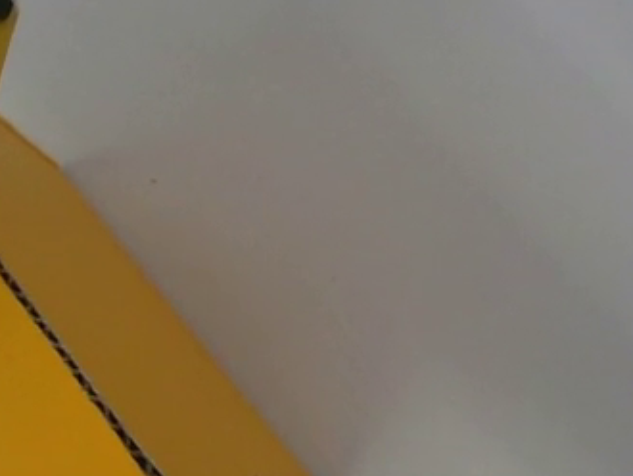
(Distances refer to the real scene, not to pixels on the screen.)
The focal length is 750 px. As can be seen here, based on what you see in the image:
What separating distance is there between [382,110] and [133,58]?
0.314 feet

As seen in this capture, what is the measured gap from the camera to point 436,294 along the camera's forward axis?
0.238 meters

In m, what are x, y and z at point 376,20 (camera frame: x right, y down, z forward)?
(0.021, -0.078, 0.276)

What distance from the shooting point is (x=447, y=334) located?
0.766ft

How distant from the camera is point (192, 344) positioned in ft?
0.747

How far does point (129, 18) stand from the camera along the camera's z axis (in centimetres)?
28.7

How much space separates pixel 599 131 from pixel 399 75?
6.9 cm

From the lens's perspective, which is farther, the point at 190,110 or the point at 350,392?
the point at 190,110

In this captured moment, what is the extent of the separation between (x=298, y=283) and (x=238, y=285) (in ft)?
0.065

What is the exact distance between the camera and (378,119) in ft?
0.858

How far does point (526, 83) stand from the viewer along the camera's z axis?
26.1 cm

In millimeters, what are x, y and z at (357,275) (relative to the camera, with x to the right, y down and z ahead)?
(13, 12, 243)

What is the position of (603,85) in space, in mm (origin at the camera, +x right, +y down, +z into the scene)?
(96, -51, 258)

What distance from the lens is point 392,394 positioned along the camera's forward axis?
0.229 m

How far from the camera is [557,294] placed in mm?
234

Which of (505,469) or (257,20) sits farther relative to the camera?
(257,20)

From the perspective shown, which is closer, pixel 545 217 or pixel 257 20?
pixel 545 217

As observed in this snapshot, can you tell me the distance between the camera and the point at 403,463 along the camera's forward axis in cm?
22.1

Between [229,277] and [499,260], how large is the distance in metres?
0.087

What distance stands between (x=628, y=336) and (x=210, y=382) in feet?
0.413

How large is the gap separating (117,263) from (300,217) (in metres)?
0.062
